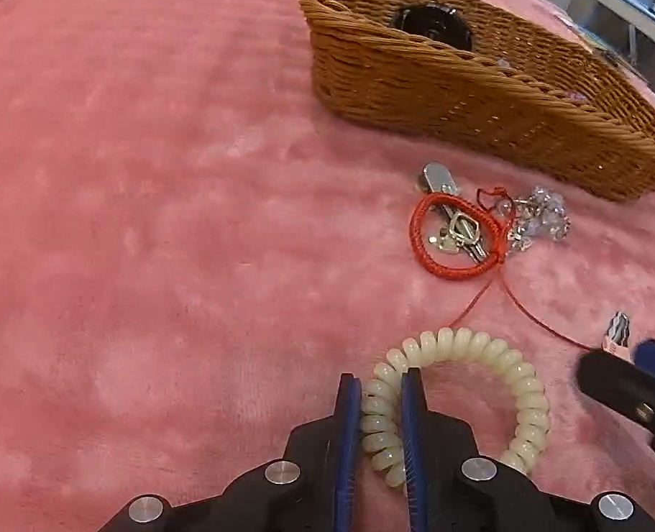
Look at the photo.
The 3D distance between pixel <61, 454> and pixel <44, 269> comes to 6.3 centimetres.
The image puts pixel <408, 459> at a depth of 9.0 centimetres.
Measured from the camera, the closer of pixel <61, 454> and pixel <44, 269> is pixel <61, 454>.
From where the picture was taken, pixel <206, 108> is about 20.6 centimetres away.
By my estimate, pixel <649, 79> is 170.9 centimetres from the camera.
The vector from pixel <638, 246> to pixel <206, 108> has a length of 27.3 centimetres.
